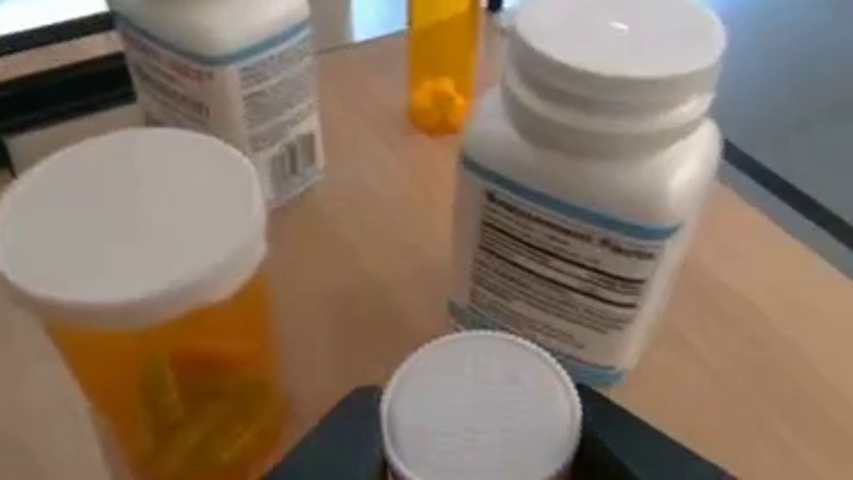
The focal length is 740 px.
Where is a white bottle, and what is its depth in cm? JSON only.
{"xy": [590, 139], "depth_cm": 13.1}
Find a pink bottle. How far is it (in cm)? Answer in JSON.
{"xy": [478, 401], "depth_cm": 9.1}
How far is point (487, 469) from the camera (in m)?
0.085
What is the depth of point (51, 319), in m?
0.113
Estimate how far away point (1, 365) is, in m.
0.363
